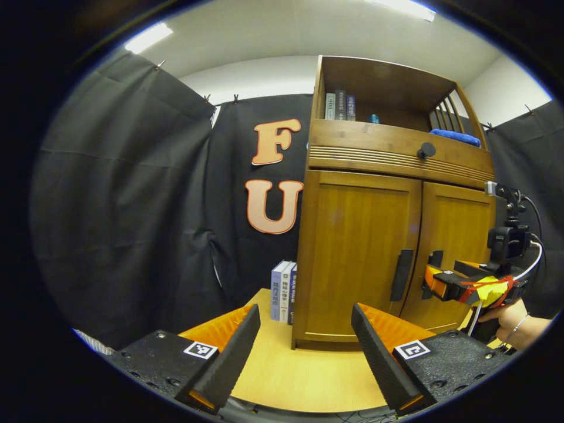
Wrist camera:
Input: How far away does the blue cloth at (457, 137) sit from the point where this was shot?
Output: Approximately 32.9 centimetres
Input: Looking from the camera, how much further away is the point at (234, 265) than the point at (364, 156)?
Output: Approximately 73.9 centimetres
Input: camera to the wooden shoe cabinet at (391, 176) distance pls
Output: Approximately 37.6 centimetres
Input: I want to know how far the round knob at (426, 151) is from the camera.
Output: Approximately 31.5 centimetres
